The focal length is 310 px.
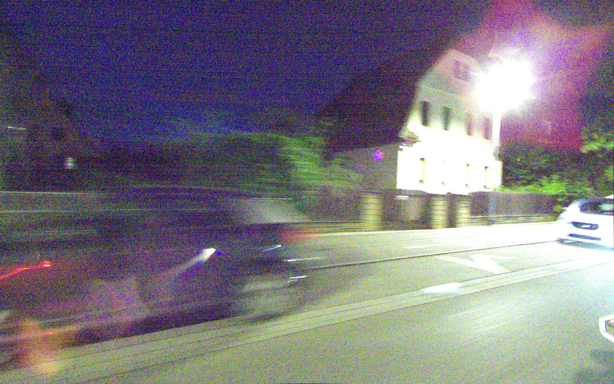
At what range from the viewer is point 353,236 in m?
9.67

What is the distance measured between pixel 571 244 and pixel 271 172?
9824mm

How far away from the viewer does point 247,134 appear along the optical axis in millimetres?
8818

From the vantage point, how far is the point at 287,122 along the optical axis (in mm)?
13439

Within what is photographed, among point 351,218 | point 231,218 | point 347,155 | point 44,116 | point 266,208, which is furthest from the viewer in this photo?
point 44,116

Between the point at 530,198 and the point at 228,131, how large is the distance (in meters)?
16.5

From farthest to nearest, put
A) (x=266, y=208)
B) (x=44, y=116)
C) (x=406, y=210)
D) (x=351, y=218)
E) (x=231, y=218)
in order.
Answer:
1. (x=44, y=116)
2. (x=406, y=210)
3. (x=351, y=218)
4. (x=266, y=208)
5. (x=231, y=218)

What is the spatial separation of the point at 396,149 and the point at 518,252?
29.7 ft

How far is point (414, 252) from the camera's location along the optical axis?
779 centimetres

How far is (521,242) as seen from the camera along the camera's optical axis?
10.1 metres

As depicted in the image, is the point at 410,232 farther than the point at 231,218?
Yes

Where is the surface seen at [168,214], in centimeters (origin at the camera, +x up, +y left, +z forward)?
(-19, 142, 316)

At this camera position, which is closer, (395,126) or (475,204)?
(475,204)

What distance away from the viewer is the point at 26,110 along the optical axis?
1651 centimetres

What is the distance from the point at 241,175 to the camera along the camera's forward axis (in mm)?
8816

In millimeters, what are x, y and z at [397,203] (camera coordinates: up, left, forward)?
(-341, -3387, 12014)

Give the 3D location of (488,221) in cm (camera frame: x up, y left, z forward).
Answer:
(-121, -816, 1435)

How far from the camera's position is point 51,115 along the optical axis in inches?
1252

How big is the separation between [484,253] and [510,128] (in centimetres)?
2397

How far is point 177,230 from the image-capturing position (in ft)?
10.3

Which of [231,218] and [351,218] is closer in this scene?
[231,218]

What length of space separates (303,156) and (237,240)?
21.0 feet

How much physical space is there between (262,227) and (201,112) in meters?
5.76
